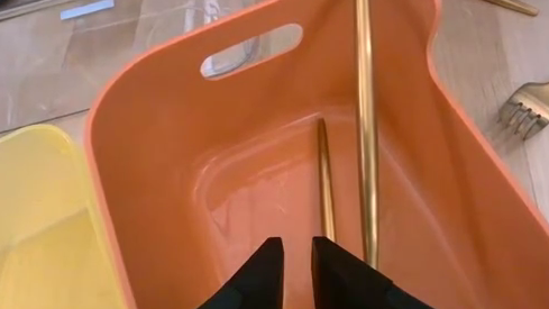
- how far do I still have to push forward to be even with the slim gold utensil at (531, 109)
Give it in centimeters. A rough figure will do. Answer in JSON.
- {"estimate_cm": 10}
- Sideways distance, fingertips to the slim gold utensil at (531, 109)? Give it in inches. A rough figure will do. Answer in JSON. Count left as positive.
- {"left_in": -5}
